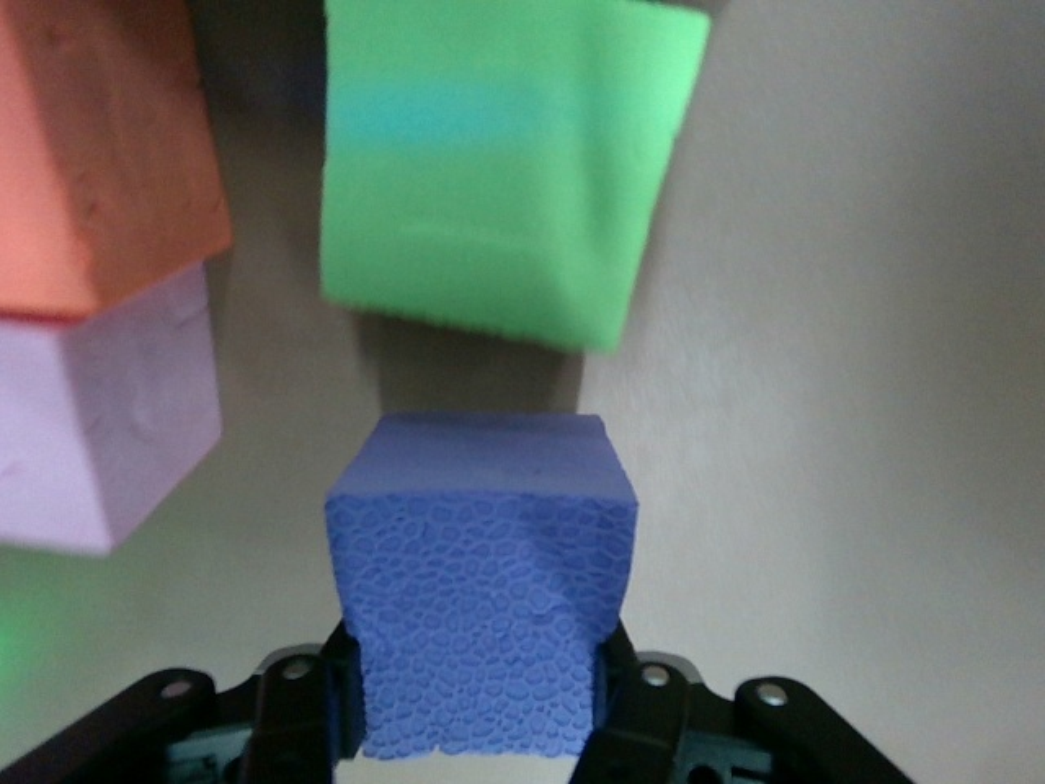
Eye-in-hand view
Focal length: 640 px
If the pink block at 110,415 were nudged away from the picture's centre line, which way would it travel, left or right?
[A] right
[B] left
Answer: B
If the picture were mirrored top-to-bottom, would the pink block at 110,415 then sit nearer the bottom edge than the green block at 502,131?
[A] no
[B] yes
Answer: A
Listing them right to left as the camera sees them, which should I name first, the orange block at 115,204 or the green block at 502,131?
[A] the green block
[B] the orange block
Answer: A
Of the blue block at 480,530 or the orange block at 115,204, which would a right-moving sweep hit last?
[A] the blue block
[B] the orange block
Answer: A
